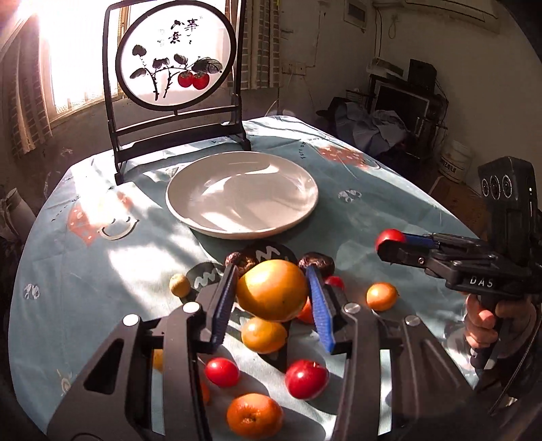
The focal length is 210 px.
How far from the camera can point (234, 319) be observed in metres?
0.20

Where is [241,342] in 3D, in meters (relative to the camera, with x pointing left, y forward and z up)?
(0.031, 0.182, -0.129)

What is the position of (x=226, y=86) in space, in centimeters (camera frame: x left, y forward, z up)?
(23.2, 91.0, 66.3)

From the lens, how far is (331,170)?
44.4 centimetres

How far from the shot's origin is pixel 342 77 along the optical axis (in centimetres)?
124.7

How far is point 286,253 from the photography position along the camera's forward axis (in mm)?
274

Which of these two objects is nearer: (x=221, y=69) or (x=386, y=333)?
(x=386, y=333)

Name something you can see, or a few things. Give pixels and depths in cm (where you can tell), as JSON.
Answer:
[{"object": "small red fruit", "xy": [307, 379], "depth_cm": 12.8}, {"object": "white plate", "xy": [190, 217]}, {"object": "framed screen", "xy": [113, 136], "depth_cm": 36.6}, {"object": "mandarin", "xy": [254, 419]}, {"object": "large citrus", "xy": [273, 294], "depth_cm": 10.1}]

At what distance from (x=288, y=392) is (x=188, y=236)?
235 mm

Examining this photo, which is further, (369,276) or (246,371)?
(369,276)

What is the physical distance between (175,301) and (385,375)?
0.25m

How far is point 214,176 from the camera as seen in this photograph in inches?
15.76

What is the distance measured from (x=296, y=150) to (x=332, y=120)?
0.83 meters

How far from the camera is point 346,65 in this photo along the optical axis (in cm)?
119.8

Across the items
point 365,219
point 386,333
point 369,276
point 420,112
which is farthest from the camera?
point 420,112

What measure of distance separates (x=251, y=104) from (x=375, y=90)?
3.332 ft

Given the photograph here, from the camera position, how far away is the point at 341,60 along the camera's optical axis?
1.16 metres

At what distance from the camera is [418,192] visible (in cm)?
42.5
